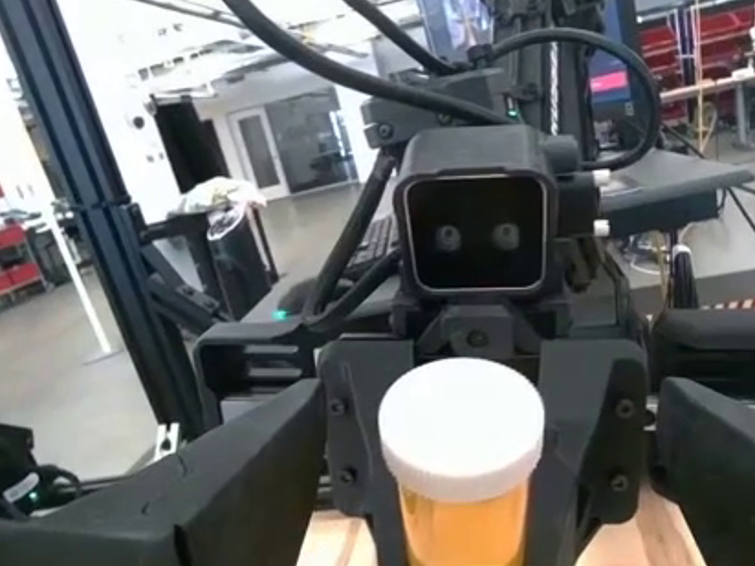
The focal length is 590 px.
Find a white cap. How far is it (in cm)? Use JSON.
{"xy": [462, 416], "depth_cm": 10.4}
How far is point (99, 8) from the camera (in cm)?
400.5
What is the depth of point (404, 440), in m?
0.101
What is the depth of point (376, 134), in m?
0.239
